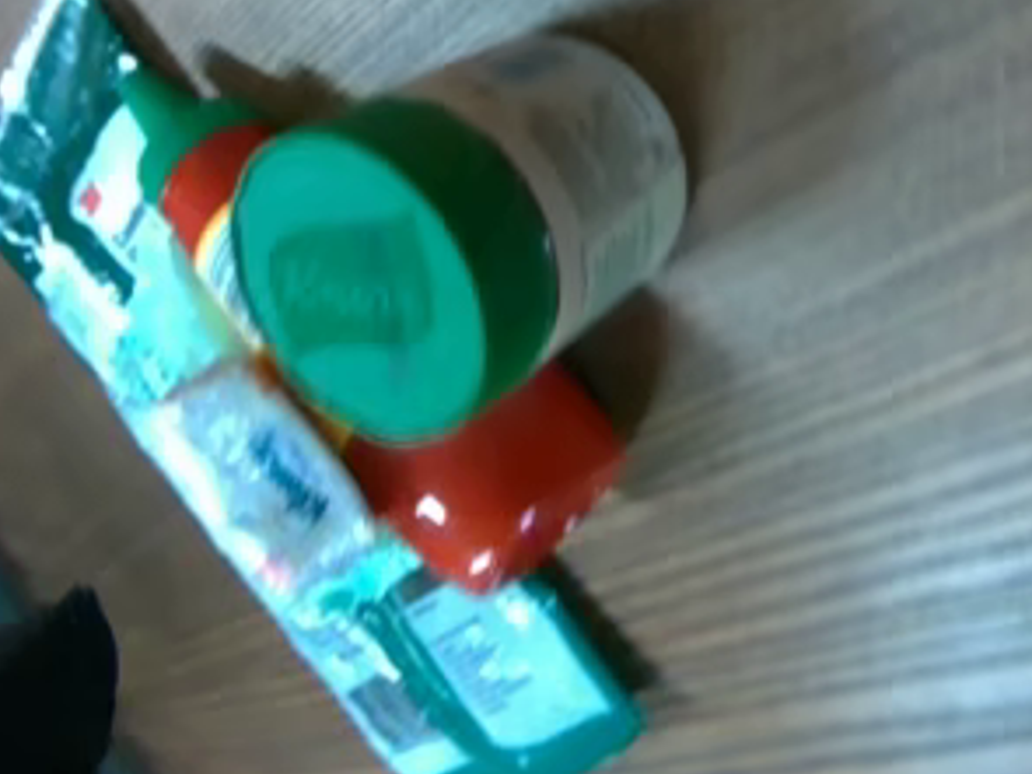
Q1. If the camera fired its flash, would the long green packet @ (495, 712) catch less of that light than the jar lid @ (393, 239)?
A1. Yes

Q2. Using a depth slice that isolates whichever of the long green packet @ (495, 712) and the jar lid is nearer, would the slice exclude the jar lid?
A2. No

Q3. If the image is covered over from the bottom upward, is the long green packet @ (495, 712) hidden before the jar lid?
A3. Yes

